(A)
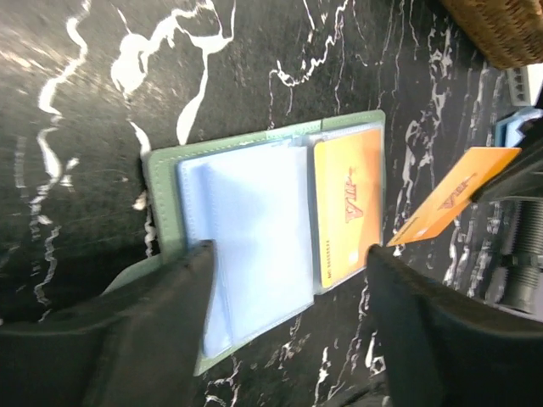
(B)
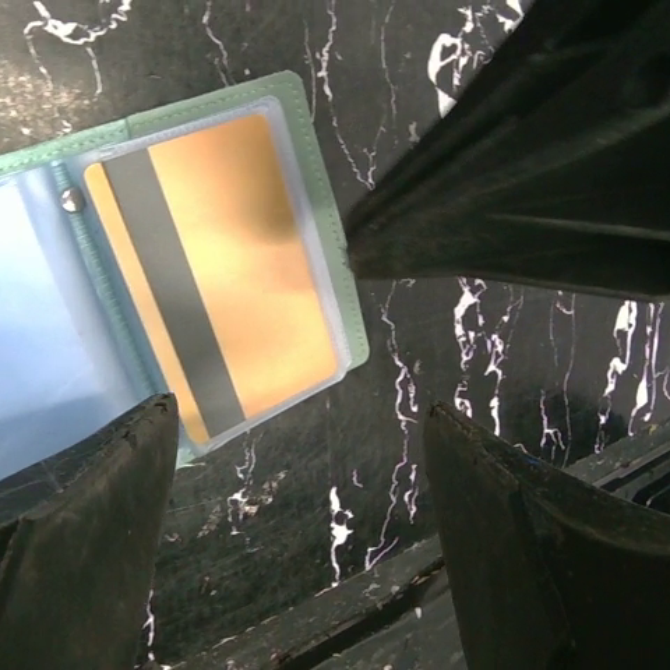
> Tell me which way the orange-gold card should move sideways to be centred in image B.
right
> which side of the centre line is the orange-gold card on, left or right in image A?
right
